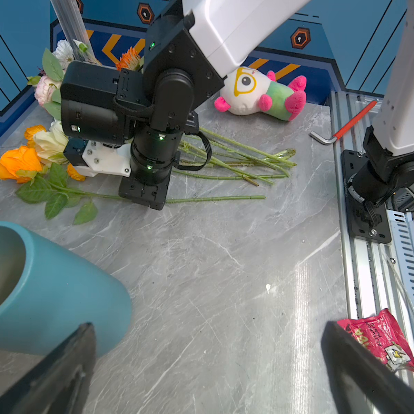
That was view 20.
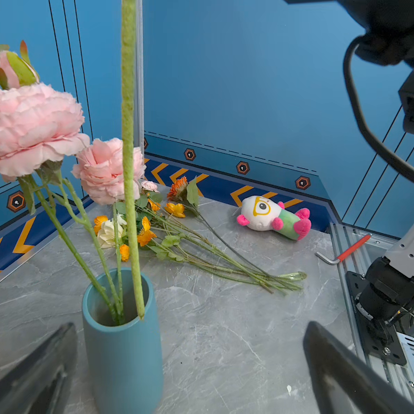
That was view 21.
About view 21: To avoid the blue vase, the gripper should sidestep right.
